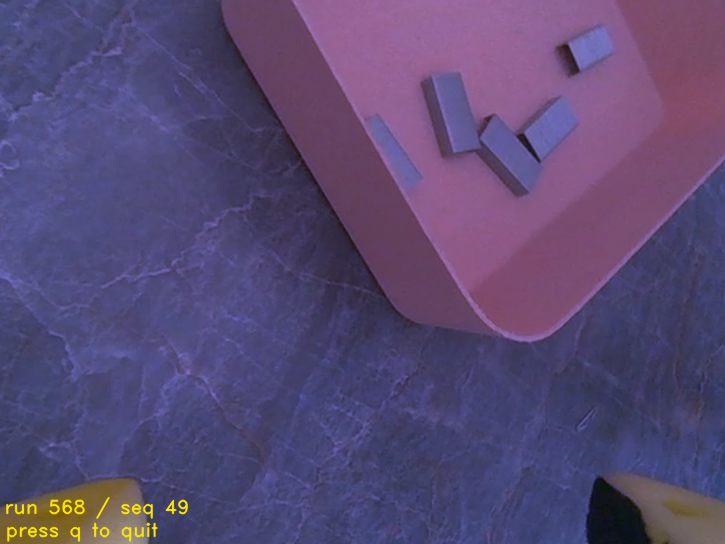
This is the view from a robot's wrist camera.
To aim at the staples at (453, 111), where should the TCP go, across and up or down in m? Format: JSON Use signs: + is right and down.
{"right_m": 0.027, "down_m": -0.032}
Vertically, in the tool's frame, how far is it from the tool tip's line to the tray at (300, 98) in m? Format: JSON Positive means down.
{"down_m": -0.043}
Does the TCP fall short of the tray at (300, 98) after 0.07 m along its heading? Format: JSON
{"answer": true}
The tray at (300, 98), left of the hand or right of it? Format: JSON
{"answer": "left"}
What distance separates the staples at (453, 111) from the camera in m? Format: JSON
{"answer_m": 0.201}
